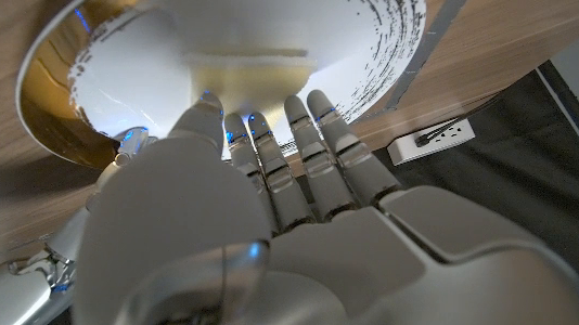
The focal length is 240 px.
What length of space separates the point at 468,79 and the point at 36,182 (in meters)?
0.496

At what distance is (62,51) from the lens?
10.0 cm

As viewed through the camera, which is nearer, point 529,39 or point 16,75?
point 16,75

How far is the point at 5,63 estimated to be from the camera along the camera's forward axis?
0.097 meters

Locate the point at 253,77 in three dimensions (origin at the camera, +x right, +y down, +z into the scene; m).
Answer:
(-0.022, -0.046, 0.141)

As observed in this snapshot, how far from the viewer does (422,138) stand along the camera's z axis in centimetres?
50.5

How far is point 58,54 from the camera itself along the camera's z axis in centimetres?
10.0

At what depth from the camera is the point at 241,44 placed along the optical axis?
0.401 ft

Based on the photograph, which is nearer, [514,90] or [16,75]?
[16,75]

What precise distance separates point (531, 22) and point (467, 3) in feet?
0.368

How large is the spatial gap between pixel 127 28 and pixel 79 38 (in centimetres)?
2.2

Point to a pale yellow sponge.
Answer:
[253, 79]

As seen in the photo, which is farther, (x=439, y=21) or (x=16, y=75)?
(x=439, y=21)

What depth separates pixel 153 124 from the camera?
161 mm

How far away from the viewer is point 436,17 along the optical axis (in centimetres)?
18.2

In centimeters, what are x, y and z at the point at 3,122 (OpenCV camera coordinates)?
(-16.5, -2.1, 12.6)

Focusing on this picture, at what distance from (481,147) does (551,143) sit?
11.3 centimetres

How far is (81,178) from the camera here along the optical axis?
0.731 feet
